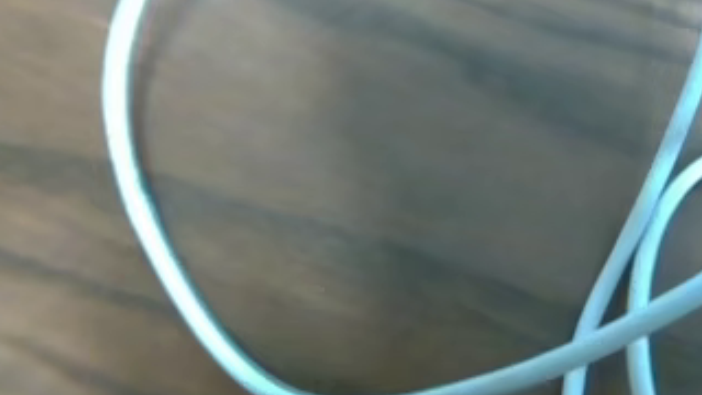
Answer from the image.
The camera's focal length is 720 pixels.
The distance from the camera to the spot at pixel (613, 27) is 6 inches.
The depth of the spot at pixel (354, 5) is 6 inches.
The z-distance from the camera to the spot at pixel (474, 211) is 5 inches.
